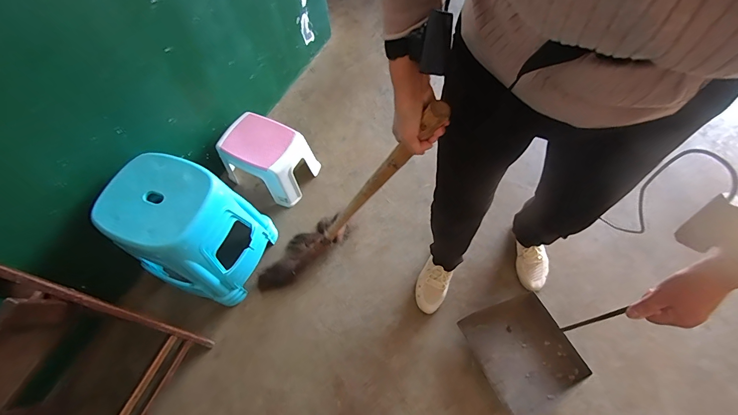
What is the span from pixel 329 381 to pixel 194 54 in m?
1.064

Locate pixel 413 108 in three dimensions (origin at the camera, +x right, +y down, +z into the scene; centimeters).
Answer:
(6.0, -13.4, 47.1)

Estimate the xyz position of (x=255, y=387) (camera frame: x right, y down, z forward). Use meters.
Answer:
(-0.334, 0.530, 1.018)

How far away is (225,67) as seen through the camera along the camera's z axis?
3.872 ft

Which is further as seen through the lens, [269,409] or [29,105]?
[269,409]

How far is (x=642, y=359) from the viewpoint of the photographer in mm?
1045

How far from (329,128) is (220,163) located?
457 millimetres

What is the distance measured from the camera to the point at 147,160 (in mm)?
931

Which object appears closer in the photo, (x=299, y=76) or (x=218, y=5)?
(x=218, y=5)

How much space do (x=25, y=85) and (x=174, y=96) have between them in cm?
35.9

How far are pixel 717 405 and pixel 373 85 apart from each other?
158.6 cm

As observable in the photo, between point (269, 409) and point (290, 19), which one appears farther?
point (290, 19)

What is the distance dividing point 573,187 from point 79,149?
45.26 inches

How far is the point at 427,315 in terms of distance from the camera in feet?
3.626

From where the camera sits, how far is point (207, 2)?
40.04 inches

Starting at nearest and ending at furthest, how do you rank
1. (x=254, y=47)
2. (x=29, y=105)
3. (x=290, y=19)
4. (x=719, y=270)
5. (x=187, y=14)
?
(x=719, y=270) → (x=29, y=105) → (x=187, y=14) → (x=254, y=47) → (x=290, y=19)

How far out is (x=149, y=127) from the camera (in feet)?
3.323

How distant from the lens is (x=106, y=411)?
3.301ft

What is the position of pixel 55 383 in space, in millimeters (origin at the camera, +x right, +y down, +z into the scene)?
(-843, 472, 927)

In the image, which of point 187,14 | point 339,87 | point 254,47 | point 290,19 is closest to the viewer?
point 187,14

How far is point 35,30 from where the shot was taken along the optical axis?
0.685 metres

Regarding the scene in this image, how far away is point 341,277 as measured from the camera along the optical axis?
117.9cm

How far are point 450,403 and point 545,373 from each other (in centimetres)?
27.9
